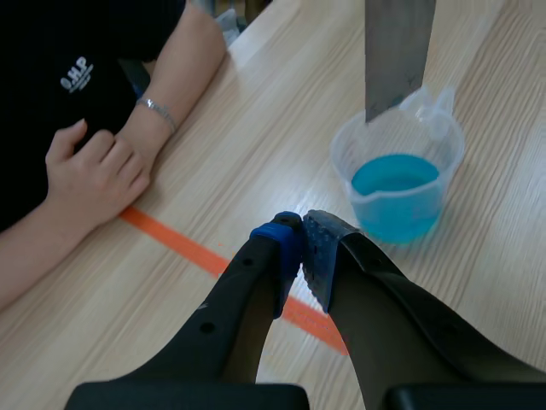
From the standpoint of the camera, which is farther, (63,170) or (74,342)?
(63,170)

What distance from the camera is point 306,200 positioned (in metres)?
0.350

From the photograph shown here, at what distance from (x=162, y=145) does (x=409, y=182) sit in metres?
0.332

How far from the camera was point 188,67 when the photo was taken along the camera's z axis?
1.631 feet

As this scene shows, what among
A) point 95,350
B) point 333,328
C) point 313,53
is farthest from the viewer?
point 313,53

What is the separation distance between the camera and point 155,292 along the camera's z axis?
1.130ft

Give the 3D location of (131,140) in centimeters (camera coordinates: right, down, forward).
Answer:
(-18.8, -9.4, 43.8)

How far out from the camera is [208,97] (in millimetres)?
518

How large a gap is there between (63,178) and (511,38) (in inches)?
21.26

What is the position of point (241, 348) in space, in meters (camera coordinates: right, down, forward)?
(-0.007, 0.029, 0.070)

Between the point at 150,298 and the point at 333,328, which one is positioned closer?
the point at 333,328

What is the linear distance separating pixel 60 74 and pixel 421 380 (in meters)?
0.554

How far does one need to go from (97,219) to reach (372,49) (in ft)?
1.206

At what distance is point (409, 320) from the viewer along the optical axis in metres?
0.069

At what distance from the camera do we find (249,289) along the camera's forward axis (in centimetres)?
7.9

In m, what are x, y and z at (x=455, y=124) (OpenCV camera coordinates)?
(0.127, -0.062, 0.235)

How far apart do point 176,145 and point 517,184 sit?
404 millimetres

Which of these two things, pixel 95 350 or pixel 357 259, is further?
pixel 95 350

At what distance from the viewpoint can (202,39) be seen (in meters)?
0.523

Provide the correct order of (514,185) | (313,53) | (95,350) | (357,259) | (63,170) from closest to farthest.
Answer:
(357,259), (514,185), (95,350), (63,170), (313,53)

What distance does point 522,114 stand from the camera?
32.9 centimetres

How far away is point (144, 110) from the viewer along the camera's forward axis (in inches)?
17.96

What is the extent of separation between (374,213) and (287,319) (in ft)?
0.378
